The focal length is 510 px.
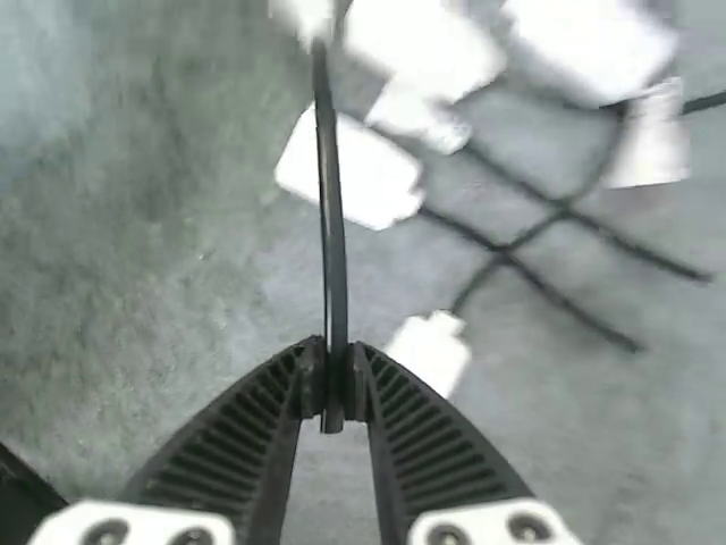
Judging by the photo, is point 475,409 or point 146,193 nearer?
point 146,193

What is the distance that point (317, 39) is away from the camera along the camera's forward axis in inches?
8.54

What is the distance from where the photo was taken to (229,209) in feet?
0.718

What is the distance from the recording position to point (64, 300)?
0.705 ft

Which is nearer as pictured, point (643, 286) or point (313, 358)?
point (313, 358)

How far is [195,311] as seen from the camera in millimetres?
221

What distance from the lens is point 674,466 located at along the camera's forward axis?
10.47 inches

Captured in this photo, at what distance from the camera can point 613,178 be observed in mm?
239

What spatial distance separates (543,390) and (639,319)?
5.7 centimetres

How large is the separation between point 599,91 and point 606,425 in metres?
0.160

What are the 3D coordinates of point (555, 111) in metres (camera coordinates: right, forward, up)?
(0.088, 0.231, 0.070)

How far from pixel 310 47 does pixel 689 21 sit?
169 millimetres

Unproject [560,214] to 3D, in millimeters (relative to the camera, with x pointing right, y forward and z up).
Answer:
(94, 239, 25)

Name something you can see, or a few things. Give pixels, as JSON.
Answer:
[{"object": "black cord", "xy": [326, 204]}, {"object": "white outlet socket block", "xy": [346, 170]}]

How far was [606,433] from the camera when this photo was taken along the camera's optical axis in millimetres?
259

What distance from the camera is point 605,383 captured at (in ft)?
0.836

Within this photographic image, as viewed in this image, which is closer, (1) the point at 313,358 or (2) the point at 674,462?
(1) the point at 313,358

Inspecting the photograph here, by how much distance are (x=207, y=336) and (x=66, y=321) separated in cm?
5.8
